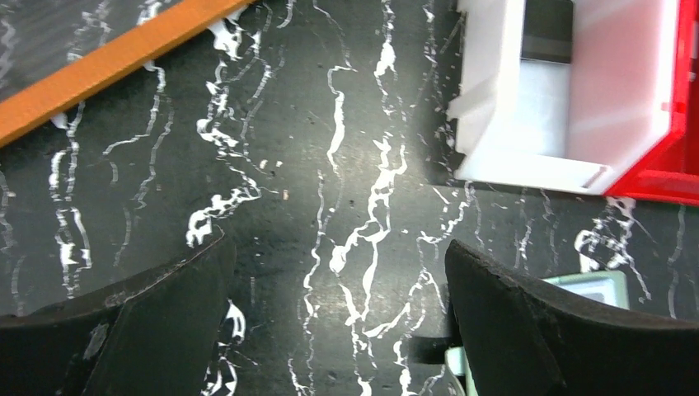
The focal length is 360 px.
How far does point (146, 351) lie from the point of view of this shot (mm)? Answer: ~84 millimetres
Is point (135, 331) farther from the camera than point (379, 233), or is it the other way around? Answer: point (379, 233)
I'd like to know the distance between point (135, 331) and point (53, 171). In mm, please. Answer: ~237 millimetres
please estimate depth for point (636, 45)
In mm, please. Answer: ~250 millimetres
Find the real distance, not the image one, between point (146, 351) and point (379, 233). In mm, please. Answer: ~212 millimetres
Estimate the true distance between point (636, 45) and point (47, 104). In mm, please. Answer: ~403 millimetres
